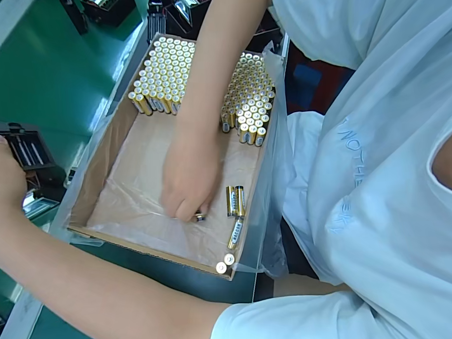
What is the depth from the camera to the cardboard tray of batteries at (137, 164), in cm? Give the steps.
Edge pixels: (87, 165), (266, 224)
Real span across the line of sight: about 32.5 cm
Apparent span = sqrt((266 - 87)^2 + (224 - 165)^2) = 188 px
Focal length: about 220 px
Distance from the camera = focal length * real span / apparent span = 220 * 32.5 / 188 = 38.0 cm
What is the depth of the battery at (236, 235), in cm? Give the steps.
Edge pixels: (241, 217), (231, 249)
Real span across the line of sight: about 5.3 cm
Apparent span = sqrt((241 - 231)^2 + (249 - 217)^2) = 34 px
Distance from the camera = focal length * real span / apparent span = 220 * 5.3 / 34 = 34.3 cm
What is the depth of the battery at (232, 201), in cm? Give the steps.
Edge pixels: (230, 185), (232, 216)
Real span across the line of sight: about 5.1 cm
Apparent span = sqrt((232 - 230)^2 + (216 - 185)^2) = 31 px
Distance from the camera = focal length * real span / apparent span = 220 * 5.1 / 31 = 36.2 cm
